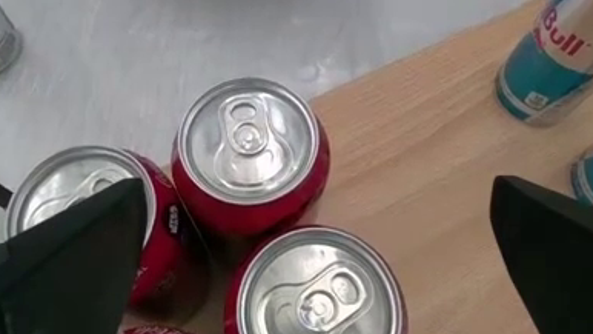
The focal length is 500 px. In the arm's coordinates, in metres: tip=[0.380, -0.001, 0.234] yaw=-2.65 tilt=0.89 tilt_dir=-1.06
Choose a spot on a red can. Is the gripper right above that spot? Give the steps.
Red can: pixel (314, 311)
Going straight down, the gripper lands at: (310, 286)
Gap right in the picture ≈ 0.001 m
Gap up in the picture ≈ -0.009 m
Picture right, in the arm's axes = (cos(yaw), sin(yaw)) = (cos(-2.65), sin(-2.65)) = (-0.882, -0.472)
Picture up, in the arm's axes = (-sin(yaw), cos(yaw)) = (0.472, -0.882)
Move = gap right × picture right + gap up × picture up = 0.001 × (-0.882, -0.472) + (-0.009) × (0.472, -0.882) = (-0.005, 0.007) m
Goal = tip + move = (0.380, -0.001) + (-0.005, 0.007) = (0.375, 0.006) m
Length of the move = √((-0.005)² + 0.007²) = 0.009 m
Lined up (within 0.02 m)? 0.009 < 0.02, so yes
